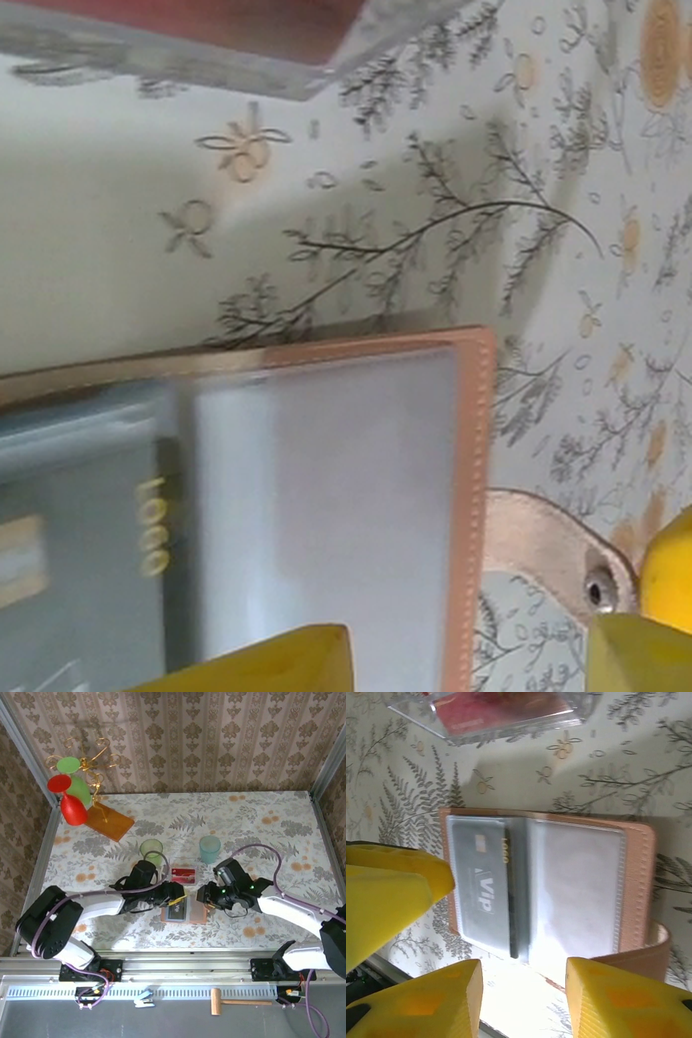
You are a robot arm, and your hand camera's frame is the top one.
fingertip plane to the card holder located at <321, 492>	2.1 in
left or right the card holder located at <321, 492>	left
